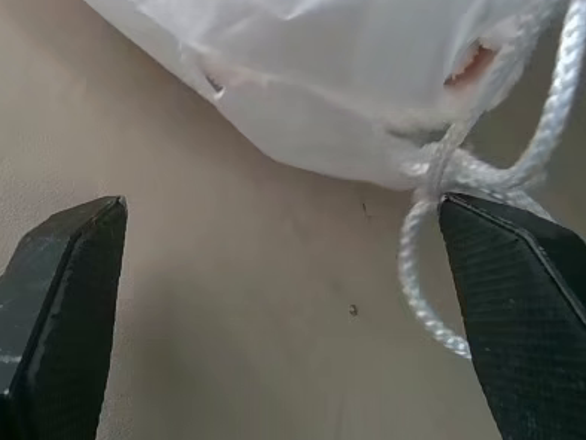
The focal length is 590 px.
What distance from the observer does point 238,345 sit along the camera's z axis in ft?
0.38

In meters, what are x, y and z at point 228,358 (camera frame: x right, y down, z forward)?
(-0.012, 0.026, 0.112)

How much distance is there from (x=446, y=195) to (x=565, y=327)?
43 millimetres

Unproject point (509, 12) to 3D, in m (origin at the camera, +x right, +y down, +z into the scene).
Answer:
(0.034, -0.033, 0.094)

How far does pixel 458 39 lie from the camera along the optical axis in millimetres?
96

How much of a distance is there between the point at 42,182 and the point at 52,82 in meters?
0.03

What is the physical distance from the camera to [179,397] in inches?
4.02

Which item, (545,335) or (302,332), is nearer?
(545,335)

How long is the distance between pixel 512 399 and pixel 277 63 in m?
0.06

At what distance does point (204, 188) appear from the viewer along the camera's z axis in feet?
0.42

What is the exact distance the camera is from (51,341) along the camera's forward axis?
2.51 inches

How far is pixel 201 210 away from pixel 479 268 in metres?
0.06

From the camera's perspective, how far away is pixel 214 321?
11.4 centimetres

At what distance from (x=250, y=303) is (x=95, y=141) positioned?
0.154ft

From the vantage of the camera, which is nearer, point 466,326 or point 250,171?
point 466,326

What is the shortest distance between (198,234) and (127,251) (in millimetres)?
16

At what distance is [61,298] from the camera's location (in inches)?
2.66

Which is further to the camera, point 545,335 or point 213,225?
point 213,225

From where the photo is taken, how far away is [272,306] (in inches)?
4.82

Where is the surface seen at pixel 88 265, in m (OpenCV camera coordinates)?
(-0.028, 0.006, 0.078)

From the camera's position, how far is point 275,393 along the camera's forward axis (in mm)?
114
